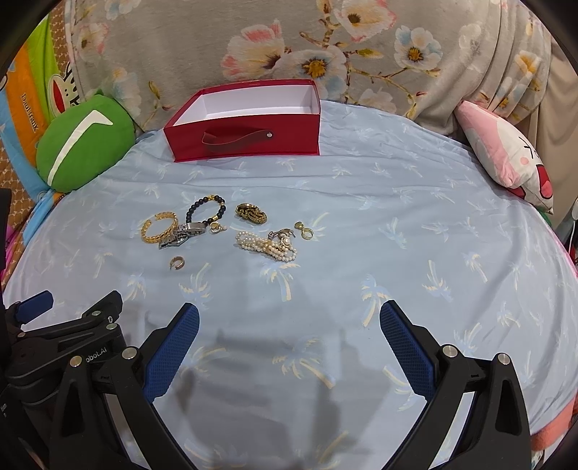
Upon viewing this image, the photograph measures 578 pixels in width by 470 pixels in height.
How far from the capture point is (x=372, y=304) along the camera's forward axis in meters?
0.203

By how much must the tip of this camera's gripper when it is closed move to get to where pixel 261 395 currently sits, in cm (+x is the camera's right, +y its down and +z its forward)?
(-2.4, 8.5, 1.8)

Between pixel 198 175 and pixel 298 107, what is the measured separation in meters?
0.372

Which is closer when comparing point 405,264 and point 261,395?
point 261,395

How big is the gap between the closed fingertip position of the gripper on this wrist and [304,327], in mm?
73

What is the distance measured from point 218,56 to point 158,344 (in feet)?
2.180

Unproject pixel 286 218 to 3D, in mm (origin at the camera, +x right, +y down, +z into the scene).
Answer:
(-5, -31, 291)

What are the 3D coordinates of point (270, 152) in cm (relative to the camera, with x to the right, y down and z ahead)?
(-4.0, -18.3, 42.8)

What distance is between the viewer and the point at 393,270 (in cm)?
23.1

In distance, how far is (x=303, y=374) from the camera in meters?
0.160

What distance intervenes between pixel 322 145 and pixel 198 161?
10.62 inches

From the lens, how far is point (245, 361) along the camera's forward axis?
0.167m

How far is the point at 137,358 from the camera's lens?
5.9 cm

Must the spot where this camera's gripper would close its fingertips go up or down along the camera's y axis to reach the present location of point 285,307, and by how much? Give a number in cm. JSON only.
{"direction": "down", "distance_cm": 2.4}

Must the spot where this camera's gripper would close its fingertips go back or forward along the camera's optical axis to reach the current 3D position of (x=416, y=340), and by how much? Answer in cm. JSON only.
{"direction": "back", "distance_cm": 5.6}

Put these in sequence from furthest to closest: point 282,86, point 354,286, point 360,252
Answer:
1. point 282,86
2. point 360,252
3. point 354,286

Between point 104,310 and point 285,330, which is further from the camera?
point 285,330

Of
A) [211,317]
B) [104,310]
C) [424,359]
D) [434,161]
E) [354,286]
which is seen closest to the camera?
[424,359]

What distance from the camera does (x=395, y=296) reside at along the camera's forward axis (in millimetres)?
208

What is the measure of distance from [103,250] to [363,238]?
37.4 centimetres

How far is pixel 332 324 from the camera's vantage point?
19.2 centimetres

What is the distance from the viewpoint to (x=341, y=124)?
51.1 cm

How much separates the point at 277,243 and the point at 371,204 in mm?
159

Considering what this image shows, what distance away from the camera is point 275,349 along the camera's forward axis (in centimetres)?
17.6

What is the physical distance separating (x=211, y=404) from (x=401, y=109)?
2.674ft

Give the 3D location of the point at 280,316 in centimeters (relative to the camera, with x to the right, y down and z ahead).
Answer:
(-0.9, 6.7, 19.8)

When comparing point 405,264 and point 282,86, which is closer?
point 405,264
